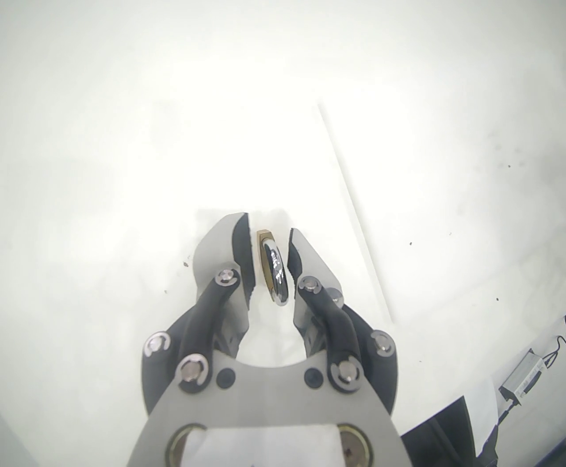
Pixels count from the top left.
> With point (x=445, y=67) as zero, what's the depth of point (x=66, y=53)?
-3.5 cm.
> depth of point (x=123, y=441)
15.9 cm.
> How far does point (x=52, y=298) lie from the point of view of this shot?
14.6 cm.
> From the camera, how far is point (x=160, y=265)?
15.5 cm.
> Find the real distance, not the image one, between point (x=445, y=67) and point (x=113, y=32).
27.6 cm.
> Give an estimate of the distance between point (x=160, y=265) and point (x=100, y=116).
11.6 cm.
